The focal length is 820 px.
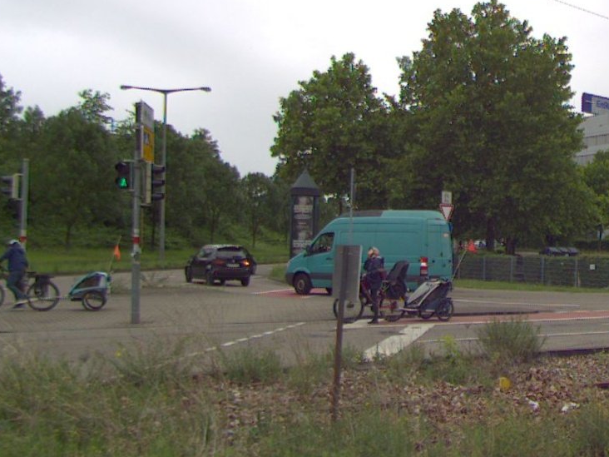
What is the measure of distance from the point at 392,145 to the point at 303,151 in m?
5.39

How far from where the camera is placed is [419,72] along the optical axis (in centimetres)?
4968

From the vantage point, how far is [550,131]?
41751mm

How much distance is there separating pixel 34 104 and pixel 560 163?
49.0 meters

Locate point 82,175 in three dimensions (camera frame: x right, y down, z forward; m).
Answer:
(-16.37, -3.87, 67.87)

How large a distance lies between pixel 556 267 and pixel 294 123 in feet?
64.5

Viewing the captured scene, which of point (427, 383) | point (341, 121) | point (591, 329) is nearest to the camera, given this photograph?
point (427, 383)

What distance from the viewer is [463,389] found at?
8097mm

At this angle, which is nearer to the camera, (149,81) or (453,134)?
(453,134)

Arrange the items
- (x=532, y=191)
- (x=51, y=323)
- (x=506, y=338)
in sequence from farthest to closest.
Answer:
(x=532, y=191)
(x=51, y=323)
(x=506, y=338)

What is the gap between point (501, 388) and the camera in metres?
8.19

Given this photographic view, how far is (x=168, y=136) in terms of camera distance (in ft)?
263

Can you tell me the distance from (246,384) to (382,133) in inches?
1685

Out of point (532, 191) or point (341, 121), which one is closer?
point (532, 191)

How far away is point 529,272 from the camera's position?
126ft

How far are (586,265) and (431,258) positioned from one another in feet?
39.9

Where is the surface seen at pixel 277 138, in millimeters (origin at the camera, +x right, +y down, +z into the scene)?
(-1401, -5163, 50708)

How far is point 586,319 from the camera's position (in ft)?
54.7

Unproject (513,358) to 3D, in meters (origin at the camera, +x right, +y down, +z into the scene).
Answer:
(2.33, 1.39, 8.87)

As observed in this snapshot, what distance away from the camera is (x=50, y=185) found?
65827 mm

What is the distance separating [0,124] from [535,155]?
1689 inches

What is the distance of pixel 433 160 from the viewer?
5345 cm

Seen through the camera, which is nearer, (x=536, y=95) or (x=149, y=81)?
(x=536, y=95)
